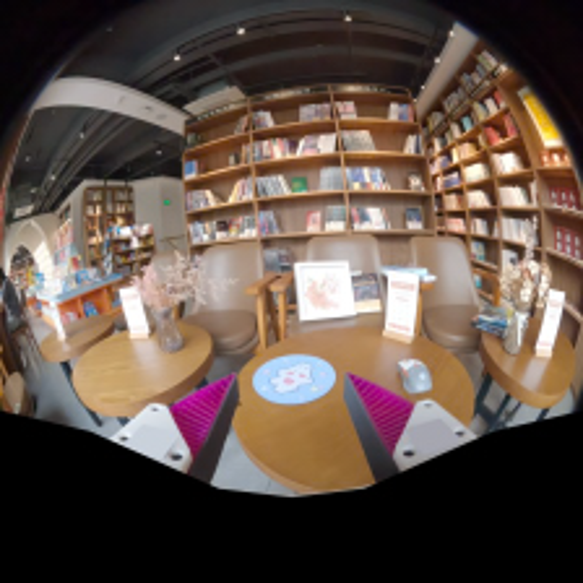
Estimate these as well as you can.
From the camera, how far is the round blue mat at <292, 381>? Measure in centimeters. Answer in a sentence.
The round blue mat at <292, 381> sits 52 centimeters from the camera.
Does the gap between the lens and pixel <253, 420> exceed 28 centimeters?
yes
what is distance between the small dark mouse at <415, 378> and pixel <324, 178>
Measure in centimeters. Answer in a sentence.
A straight line from the small dark mouse at <415, 378> to pixel <324, 178> would be 196 centimeters long.
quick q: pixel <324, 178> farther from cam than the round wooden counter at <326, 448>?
yes
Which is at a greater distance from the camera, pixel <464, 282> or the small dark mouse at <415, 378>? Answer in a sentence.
Of the pair pixel <464, 282> and the small dark mouse at <415, 378>, the one farther out is pixel <464, 282>.
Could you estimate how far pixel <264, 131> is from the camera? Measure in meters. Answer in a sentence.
From the lens, pixel <264, 131> is about 1.81 meters away.
